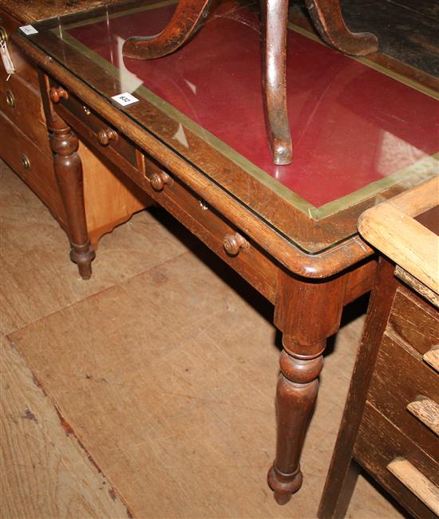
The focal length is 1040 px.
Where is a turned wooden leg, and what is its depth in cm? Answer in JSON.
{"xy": [300, 367], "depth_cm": 288.2}
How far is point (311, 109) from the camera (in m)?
3.06
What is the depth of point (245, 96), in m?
3.13
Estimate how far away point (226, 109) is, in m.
3.06
